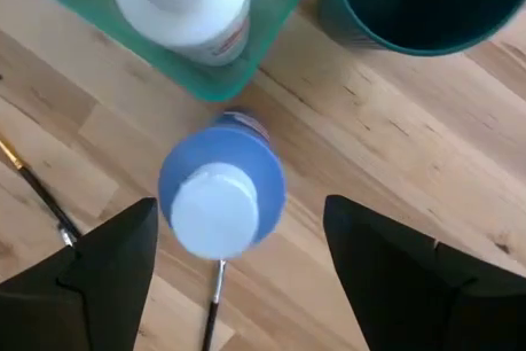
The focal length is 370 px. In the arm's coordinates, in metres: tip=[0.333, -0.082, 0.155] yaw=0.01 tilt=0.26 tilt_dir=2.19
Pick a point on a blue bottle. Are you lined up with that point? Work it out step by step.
Blue bottle: at (222, 187)
Spot straight below the gripper: (249, 203)
Error right in the picture ≈ -0.008 m
Error up in the picture ≈ 0.005 m
Picture right, in the arm's axes = (cos(yaw), sin(yaw)) = (cos(0.01), sin(0.01)) = (1.000, 0.010)
Picture up, in the arm's axes = (-sin(yaw), cos(yaw)) = (-0.010, 1.000)
Move = error right * picture right + error up * picture up = -0.008 * (1.000, 0.010) + 0.005 * (-0.010, 1.000) = (-0.008, 0.005) m
Target = tip + move = (0.333, -0.082) + (-0.008, 0.005) = (0.325, -0.077) m
Distance to move = sqrt((-0.008)^2 + 0.005^2) = 0.009 m
Lined up (within 0.02 m)? 0.009 < 0.02, so yes
